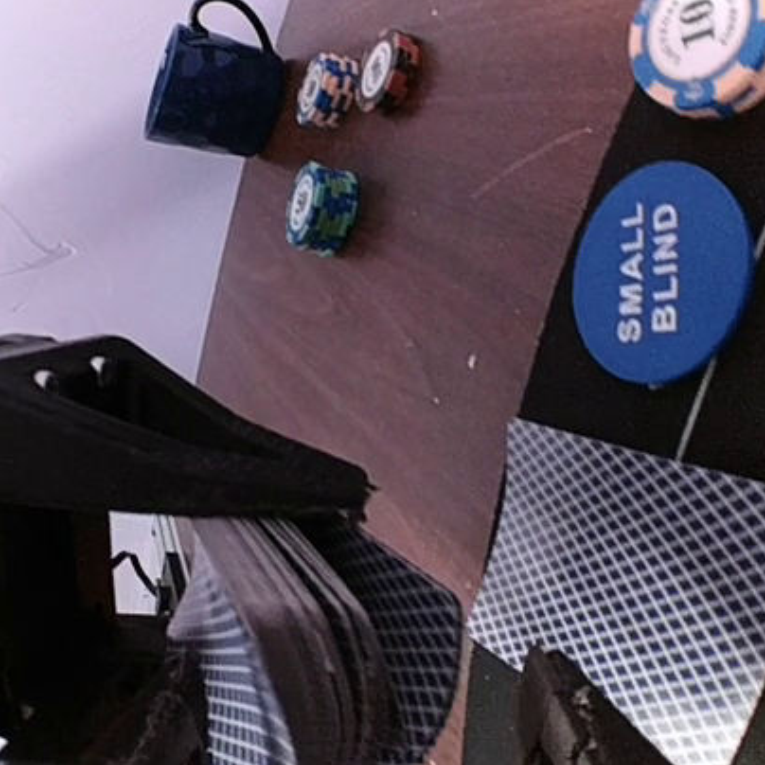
<question>how far forward along the gripper's pointing direction is the dark mug relative to the finger tips
[1] 75.2 cm
[2] 53.6 cm
[3] 38.1 cm
[4] 105.7 cm</question>
<answer>[3]</answer>
<question>Camera distance of the blue disc at pixel (663, 267)?
[1] 12.4 cm
[2] 5.2 cm
[3] 8.0 cm
[4] 3.4 cm</question>
<answer>[1]</answer>
<question>To get my fingers lined up with the blue disc at pixel (663, 267), which way and how far do I move sideways?
[1] 6.2 cm to the left
[2] 6.2 cm to the right</question>
<answer>[2]</answer>
<question>tell me up or down in the wrist image to point at the dark mug
[1] up
[2] down</question>
<answer>[1]</answer>
<question>In this picture, the dark mug is left of the gripper or right?
[1] left
[2] right</question>
<answer>[1]</answer>
